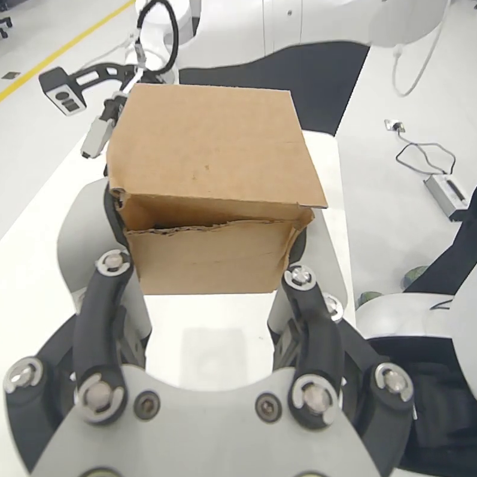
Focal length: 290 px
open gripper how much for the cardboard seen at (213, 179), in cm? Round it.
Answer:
7 centimeters
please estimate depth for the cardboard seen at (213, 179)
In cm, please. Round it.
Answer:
10 centimeters
